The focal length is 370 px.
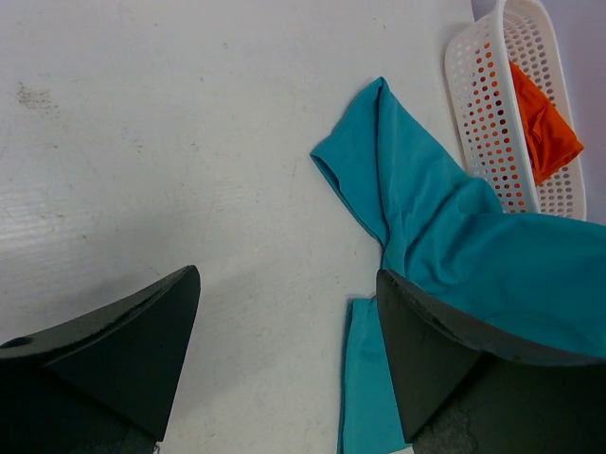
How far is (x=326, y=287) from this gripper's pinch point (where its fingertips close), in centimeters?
18.7

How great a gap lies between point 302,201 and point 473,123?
30.0 centimetres

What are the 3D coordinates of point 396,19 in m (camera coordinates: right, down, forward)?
(0.114, -0.253, 0.440)

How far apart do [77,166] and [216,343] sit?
0.144 m

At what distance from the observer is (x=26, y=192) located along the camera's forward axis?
0.650 feet

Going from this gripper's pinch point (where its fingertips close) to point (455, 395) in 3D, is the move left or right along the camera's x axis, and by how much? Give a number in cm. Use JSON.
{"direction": "right", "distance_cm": 3.6}

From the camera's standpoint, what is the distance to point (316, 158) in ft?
1.103

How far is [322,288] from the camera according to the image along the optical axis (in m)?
0.329

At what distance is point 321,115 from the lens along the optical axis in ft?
1.134

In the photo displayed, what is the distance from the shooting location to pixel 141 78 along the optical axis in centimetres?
24.2

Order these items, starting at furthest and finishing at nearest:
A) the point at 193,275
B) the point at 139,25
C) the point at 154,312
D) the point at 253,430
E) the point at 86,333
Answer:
the point at 253,430
the point at 139,25
the point at 193,275
the point at 154,312
the point at 86,333

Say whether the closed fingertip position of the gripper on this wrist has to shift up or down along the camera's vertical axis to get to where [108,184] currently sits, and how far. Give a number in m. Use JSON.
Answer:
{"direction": "up", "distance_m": 0.045}

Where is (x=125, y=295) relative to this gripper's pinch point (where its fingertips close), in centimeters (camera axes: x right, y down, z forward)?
(-10.2, 2.2, 7.6)

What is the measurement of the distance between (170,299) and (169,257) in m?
0.135

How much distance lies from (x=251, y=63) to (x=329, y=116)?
9.0 cm

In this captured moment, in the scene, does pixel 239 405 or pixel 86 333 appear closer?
pixel 86 333

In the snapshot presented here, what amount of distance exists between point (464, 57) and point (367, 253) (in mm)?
299

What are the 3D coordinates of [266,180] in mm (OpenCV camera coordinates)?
(-28, -41, 300)

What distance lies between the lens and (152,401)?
0.343ft

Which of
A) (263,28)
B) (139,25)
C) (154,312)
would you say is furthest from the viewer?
(263,28)

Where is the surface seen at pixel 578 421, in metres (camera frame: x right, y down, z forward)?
(0.035, 0.024, 0.046)

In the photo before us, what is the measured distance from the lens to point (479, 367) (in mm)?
65

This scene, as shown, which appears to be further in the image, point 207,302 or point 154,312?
point 207,302

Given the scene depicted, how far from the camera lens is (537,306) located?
0.391 metres

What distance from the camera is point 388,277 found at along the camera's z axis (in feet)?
0.435

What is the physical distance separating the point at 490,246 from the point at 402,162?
0.147 meters

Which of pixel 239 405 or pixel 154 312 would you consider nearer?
pixel 154 312
